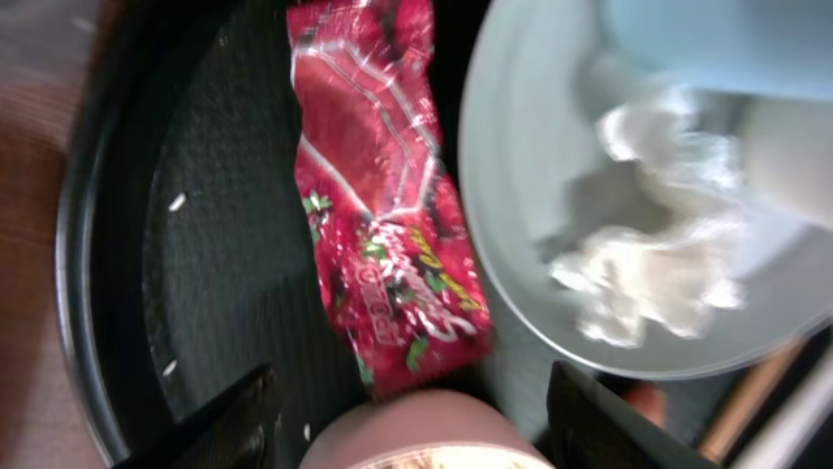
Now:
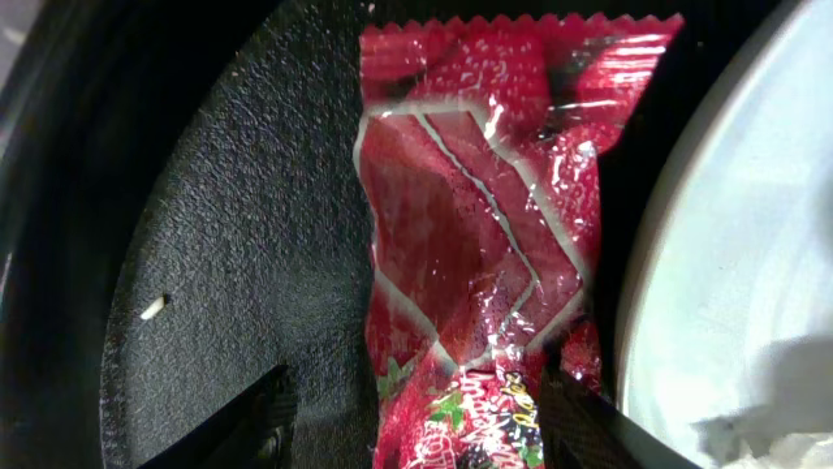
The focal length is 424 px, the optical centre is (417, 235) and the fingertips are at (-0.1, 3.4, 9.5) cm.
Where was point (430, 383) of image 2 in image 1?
[356, 226]
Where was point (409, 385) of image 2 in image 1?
[336, 218]
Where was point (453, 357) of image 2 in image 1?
[370, 210]
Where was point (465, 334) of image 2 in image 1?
[376, 195]
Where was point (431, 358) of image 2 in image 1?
[351, 205]
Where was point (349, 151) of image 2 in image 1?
[288, 78]
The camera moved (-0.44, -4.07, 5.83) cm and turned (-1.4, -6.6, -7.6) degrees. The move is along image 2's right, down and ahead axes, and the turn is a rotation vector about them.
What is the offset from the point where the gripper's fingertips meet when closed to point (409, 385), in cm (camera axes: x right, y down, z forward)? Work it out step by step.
Same point in image 1: (336, 218)
Lens distortion: small
Corrected for the turn = (336, 218) rotated by (1.4, 6.6, 7.6) degrees = (389, 201)
Shift in y = 201 − 385 = -184 px
Pixels from centre = 201 − 235 = -34 px
Depth = (focal length × move down − pixels from centre × move ahead) / shift = (424 × (-4.07) − (-34) × 5.83) / (-184) = (-1725.68 − (-198.22)) / (-184) = -1527.46 / (-184) = 8.3 cm
Right of the camera = (x − centre x) × depth / focal length = (409 − 417) × 8.3 / 424 = -0.2 cm
Down from the camera = (y − centre y) × depth / focal length = (385 − 235) × 8.3 / 424 = 2.9 cm
Offset = (right, down, depth) − fingertips = (-0.2, 2.9, 8.3) − (-0.1, 3.4, 9.5) = (-0.1, -0.5, -1.2) cm
Between the fingers? yes
